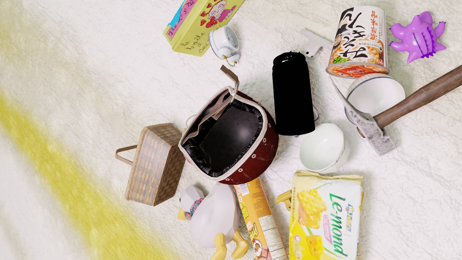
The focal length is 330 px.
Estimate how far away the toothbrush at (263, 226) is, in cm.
89.3
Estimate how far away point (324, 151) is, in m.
0.715
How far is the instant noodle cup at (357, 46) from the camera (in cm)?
68.4
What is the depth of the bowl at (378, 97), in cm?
68.7
